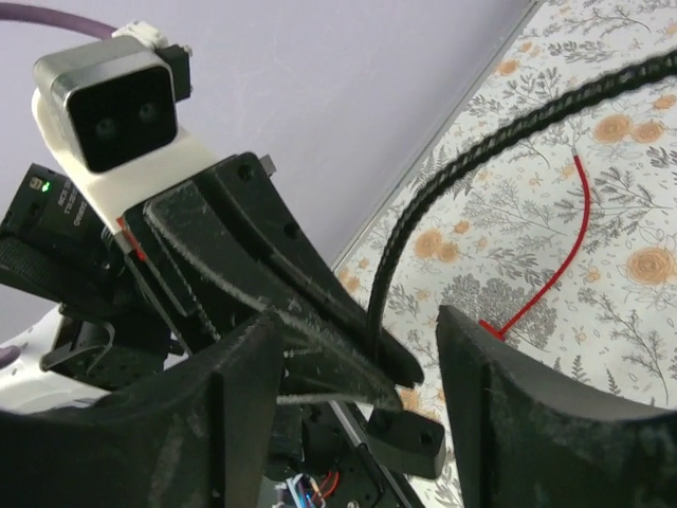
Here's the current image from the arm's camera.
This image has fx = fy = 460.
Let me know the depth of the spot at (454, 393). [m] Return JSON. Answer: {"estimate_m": 0.12}
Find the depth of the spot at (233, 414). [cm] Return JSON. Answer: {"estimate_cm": 9}
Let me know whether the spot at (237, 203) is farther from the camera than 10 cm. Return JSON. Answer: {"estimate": true}
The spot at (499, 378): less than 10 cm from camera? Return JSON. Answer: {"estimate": true}
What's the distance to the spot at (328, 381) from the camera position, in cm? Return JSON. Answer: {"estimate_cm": 17}
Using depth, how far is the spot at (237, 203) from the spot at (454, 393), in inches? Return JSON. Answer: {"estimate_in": 5}
